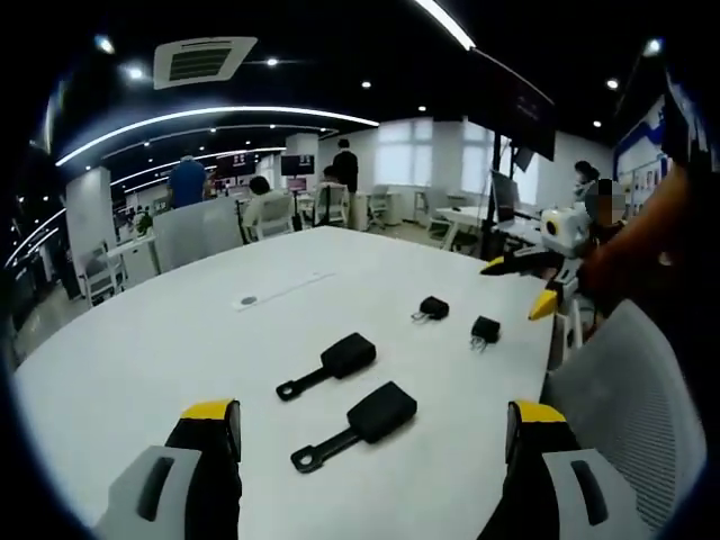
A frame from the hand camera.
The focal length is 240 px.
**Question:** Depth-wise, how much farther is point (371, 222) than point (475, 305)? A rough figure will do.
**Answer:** 418 centimetres

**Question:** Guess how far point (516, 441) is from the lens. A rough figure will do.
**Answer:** 6 centimetres

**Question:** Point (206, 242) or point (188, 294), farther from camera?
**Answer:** Point (206, 242)

